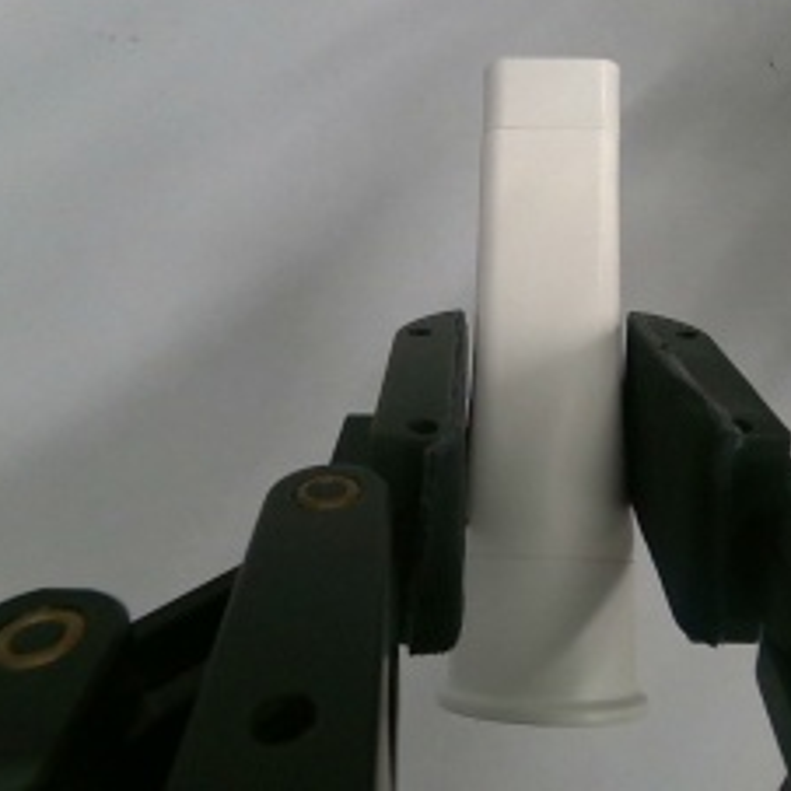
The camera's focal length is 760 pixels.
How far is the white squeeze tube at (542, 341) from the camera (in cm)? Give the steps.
True span ≈ 8.8 cm
Opposite edges: (542, 61), (542, 726)
Span in pixels = 726 - 61 = 665 px
Distance from the camera = focal length · true span / span in pixels = 760 · 8.8 / 665 = 10.1 cm
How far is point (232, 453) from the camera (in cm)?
14.1
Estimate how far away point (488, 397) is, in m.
0.099
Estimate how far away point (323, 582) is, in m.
0.061
